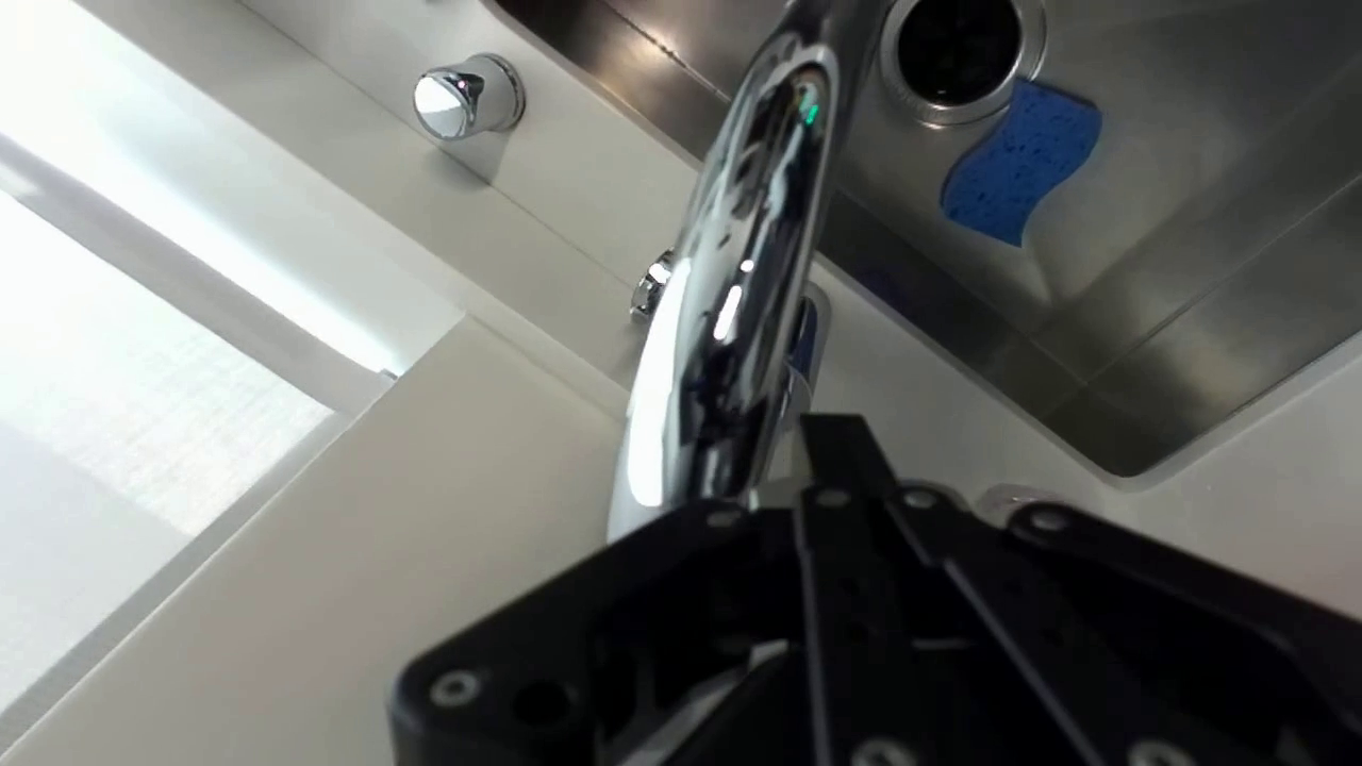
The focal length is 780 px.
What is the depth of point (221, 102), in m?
0.452
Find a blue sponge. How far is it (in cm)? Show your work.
Location: (1033, 152)
Edges: (988, 138), (1055, 187)
Apparent size = √((1055 - 988)² + (187 - 138)²) = 83 px
True size ≈ 6.3 cm
Depth = focal length · true size / apparent size = 780 · 6.3 / 83 = 59.2 cm
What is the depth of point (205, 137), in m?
0.462
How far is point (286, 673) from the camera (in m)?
0.298
